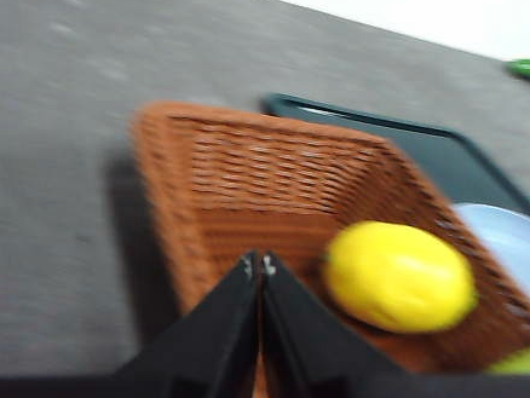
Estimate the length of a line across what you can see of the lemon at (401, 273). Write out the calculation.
Real size ≈ 5.5 cm
Edge pixels: (391, 331), (410, 226)
Size in the image = √((410 − 391)² + (331 − 226)²) = 107 px
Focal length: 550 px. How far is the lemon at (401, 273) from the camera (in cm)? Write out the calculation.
Depth = focal length × real size ÷ size in the image = 550 × 5.5 ÷ 107 = 28.3 cm
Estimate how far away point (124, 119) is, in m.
0.40
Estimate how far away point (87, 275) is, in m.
0.27
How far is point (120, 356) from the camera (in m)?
0.24
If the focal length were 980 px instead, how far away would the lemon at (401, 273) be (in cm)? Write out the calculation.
Depth = focal length × real size ÷ size in the image = 980 × 5.5 ÷ 107 = 50.4 cm
